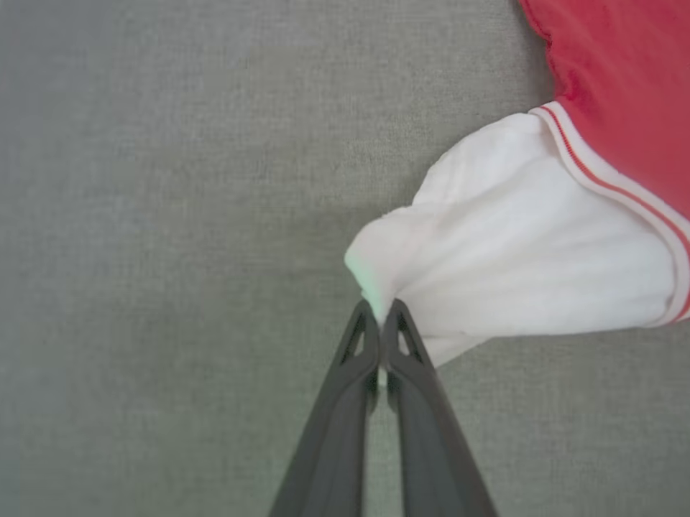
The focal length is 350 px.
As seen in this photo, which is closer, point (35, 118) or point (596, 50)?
point (596, 50)

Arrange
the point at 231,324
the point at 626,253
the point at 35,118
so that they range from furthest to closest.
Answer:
the point at 35,118
the point at 231,324
the point at 626,253

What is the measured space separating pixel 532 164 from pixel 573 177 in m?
0.02

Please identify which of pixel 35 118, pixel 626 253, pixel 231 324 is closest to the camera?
pixel 626 253

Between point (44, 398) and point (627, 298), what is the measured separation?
290 millimetres

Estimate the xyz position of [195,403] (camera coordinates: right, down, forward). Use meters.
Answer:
(-0.072, 0.071, 0.182)

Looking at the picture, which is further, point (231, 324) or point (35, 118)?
point (35, 118)

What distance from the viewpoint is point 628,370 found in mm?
155

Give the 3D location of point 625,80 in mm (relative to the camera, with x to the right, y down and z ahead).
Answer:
(147, -95, 164)

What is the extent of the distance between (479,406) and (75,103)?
0.30 m

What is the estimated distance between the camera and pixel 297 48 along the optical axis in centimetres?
21.6

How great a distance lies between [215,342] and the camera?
184 millimetres

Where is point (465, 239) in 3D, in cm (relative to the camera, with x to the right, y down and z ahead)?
(5.0, -0.8, 14.4)

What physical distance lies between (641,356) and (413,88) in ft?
0.60

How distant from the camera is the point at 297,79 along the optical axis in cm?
20.9

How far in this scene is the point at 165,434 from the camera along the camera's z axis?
18.3 centimetres

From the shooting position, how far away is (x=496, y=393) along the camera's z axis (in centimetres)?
16.3

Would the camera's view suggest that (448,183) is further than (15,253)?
No

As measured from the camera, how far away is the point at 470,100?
18.8cm

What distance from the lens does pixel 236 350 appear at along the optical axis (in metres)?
0.18

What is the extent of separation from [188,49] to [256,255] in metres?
0.15

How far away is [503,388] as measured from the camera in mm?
163

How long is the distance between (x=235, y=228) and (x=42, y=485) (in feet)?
0.53
